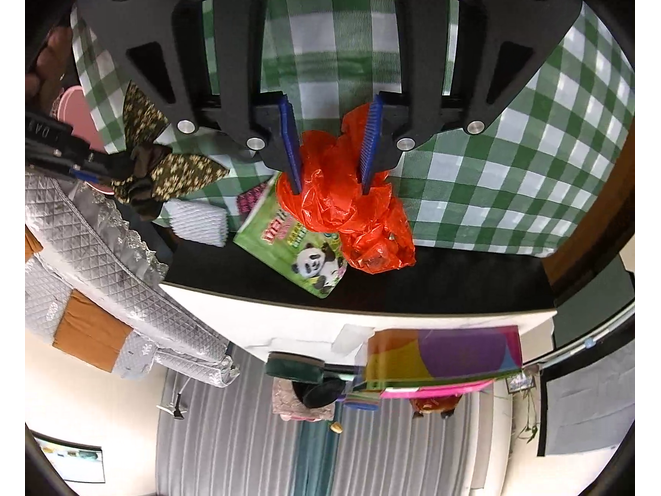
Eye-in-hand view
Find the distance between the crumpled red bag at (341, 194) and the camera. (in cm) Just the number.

11.1

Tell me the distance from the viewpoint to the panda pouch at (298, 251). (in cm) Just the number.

22.3

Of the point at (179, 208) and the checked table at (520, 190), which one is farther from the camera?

point at (179, 208)

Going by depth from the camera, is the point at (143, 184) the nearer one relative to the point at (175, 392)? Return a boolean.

true

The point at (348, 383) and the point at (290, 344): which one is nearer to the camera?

point at (290, 344)

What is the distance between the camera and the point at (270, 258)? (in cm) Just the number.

20.6

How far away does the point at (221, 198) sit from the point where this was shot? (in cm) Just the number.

26.3

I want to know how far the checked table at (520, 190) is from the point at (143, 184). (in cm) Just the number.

36.2

